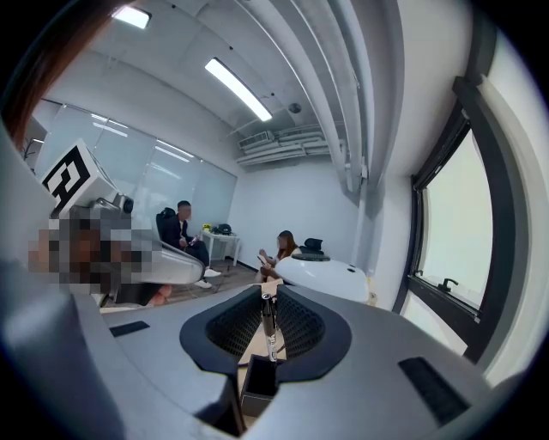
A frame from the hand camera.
(1) From where this photo was taken, how far away is the thin dark marker seen at column 268, row 325 in centimeters?
Solution: 10
(2) How far apart are the thin dark marker seen at column 268, row 325 and the point at column 349, row 201 in real space, point to point in centimeters?
Solution: 242
(3) From this vantage point, how far off is the point at column 328, row 234 in centimeters?
Solution: 218
(4) Tell which is farther away: the point at column 349, row 201 or the point at column 316, row 192.
Solution: point at column 316, row 192
(5) what depth is the point at column 350, row 227 at
Report lengths in centimeters.
Solution: 201
(6) Does the point at column 312, row 207 appear deeper in the image than the point at column 219, row 222? Return a boolean.
Solution: false
